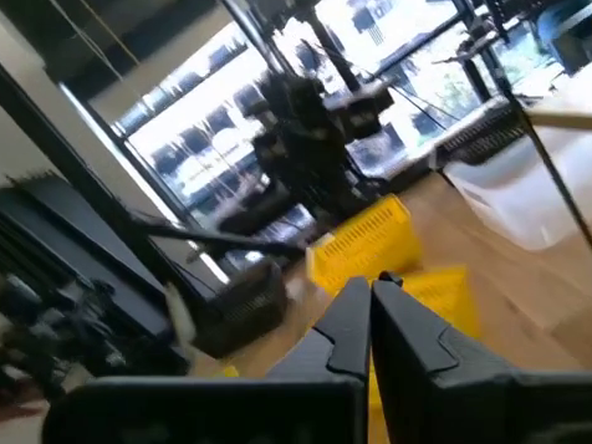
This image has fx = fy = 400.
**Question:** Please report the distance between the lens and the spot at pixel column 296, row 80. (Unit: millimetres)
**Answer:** around 611 millimetres

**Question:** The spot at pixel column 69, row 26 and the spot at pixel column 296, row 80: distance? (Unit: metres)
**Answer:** around 2.270 metres

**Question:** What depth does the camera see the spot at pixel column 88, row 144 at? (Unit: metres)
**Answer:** around 2.456 metres

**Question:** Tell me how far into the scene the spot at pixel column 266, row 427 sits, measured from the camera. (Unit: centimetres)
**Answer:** around 3.6 centimetres

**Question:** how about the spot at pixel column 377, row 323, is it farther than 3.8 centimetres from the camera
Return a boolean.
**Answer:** true

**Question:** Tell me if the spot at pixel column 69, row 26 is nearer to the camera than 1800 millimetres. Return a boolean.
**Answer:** false

